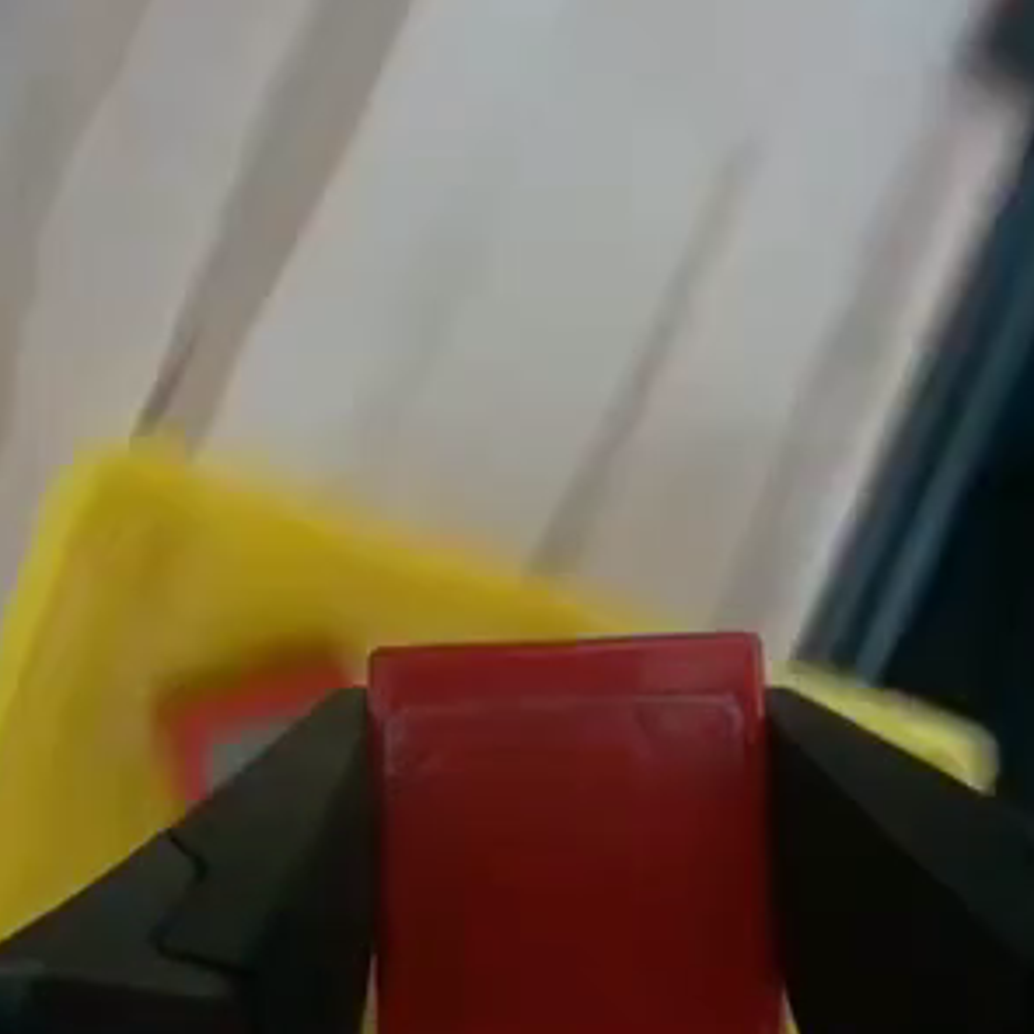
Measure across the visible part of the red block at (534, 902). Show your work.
Physical size ≈ 3.2 cm
Edge pixels: (379, 907), (770, 896)
Size in the image = √((770 − 379)² + (907 − 896)²) = 391 px
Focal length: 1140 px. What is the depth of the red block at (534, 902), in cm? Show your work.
Distance = focal length × physical size / size in the image = 1140 × 3.2 / 391 = 9.3 cm
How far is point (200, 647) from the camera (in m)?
0.209
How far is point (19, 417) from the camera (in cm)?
19.8
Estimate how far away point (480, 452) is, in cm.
22.7
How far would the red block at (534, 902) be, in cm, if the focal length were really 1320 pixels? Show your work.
Distance = focal length × physical size / size in the image = 1320 × 3.2 / 391 = 10.8 cm
